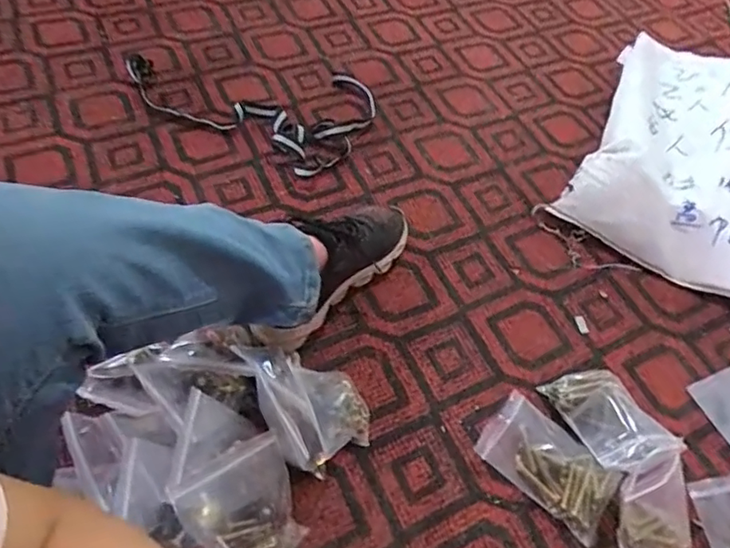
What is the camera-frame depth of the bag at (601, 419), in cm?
63.0
